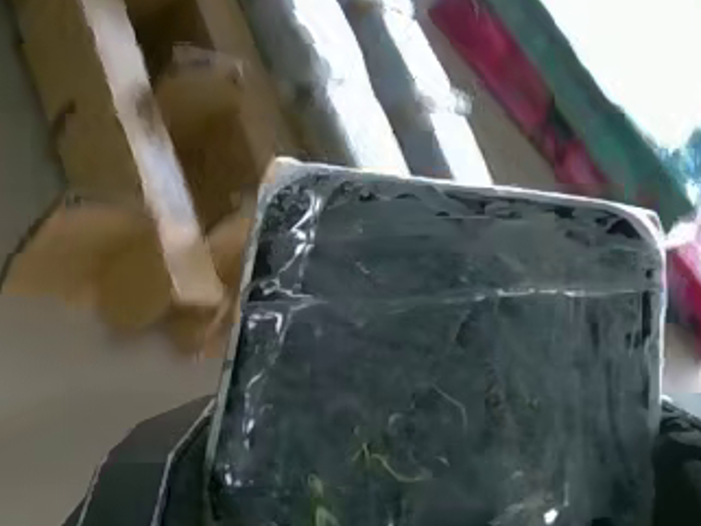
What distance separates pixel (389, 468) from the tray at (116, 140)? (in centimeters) 17.2 cm
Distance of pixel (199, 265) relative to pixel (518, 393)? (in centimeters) 14.8 cm
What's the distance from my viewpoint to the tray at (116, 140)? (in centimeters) 23.2 cm
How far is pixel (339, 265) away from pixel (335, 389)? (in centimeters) 1.4 cm
